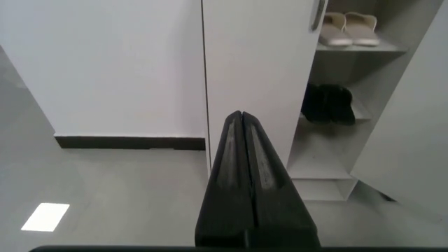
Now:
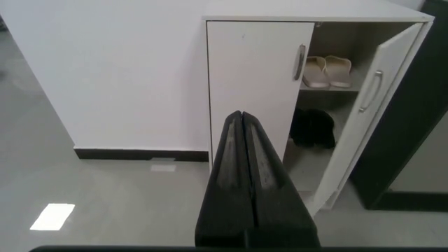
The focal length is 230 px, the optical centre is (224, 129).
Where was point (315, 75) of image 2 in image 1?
[333, 34]
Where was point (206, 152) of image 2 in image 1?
[203, 139]
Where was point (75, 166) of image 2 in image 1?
[57, 157]
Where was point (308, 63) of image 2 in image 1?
[324, 21]
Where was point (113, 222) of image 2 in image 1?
[96, 217]
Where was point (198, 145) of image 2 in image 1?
[194, 131]
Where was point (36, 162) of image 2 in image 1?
[12, 153]
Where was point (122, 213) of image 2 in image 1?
[106, 208]
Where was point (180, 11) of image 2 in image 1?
out of view
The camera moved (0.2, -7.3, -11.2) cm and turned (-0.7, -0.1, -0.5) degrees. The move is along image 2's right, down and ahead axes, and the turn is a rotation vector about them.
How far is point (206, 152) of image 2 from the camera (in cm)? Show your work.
Same point in image 1: (203, 139)
Lens distortion: small
Without the rotation = (203, 139) rotated by (0.7, 0.1, 0.5) degrees = (203, 136)
Parallax in y = 136 − 152 = -16 px
Pixels from centre = 136 − 129 = 7 px
Depth = (focal length × move down − pixels from centre × move ahead) / parallax = (230 × (-7.3) − 7 × (-11.2)) / (-16) = (-1679 − (-78.4)) / (-16) = -1600.6 / (-16) = 100.0 cm
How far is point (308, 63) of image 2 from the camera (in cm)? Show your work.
Same point in image 1: (324, 21)
Lens distortion: small
Without the rotation = (324, 21) rotated by (0.7, 0.1, 0.5) degrees = (326, 18)
Parallax in y = 18 − 63 = -45 px
Pixels from centre = 18 − 129 = -111 px
Depth = (focal length × move down − pixels from centre × move ahead) / parallax = (230 × (-7.3) − (-111) × (-11.2)) / (-45) = (-1679 − 1243.2) / (-45) = -2922.2 / (-45) = 64.9 cm
